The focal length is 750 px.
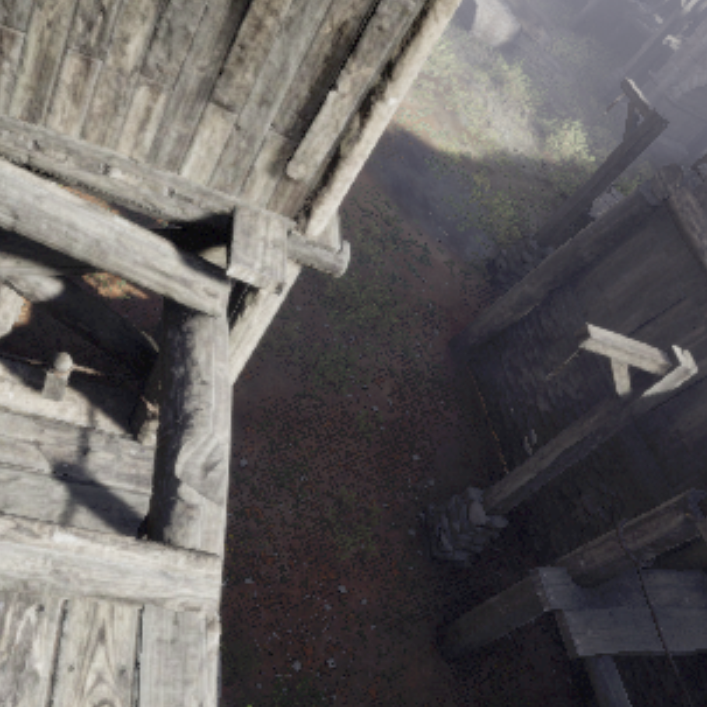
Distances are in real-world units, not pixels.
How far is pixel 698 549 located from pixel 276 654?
5461mm

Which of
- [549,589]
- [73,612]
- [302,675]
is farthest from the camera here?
[302,675]

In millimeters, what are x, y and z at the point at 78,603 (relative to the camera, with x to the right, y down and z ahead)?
(-1422, 1262, 4027)

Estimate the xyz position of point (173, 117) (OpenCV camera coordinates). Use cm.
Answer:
(-127, -169, 514)

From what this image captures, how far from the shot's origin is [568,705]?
10913 millimetres

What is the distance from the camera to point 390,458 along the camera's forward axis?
11.9 meters

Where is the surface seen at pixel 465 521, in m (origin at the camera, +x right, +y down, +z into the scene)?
(1.56, 2.27, 10.73)

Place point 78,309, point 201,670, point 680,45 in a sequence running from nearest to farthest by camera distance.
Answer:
point 201,670 → point 78,309 → point 680,45

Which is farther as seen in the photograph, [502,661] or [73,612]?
[502,661]

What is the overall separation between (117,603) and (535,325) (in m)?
10.0

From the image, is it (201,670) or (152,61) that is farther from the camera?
(152,61)

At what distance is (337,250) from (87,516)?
349cm

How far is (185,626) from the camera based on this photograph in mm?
4348

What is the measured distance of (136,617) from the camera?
4.20 metres

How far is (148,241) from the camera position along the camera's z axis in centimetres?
540

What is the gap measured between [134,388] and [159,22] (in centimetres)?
655

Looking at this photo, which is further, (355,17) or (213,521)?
(213,521)

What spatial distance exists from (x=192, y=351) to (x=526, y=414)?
27.2 feet

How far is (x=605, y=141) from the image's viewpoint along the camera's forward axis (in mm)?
23998

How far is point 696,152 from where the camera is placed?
2758 centimetres

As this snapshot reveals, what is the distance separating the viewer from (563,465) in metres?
9.77

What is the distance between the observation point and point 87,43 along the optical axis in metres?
4.63

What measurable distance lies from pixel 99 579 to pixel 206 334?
2295 millimetres
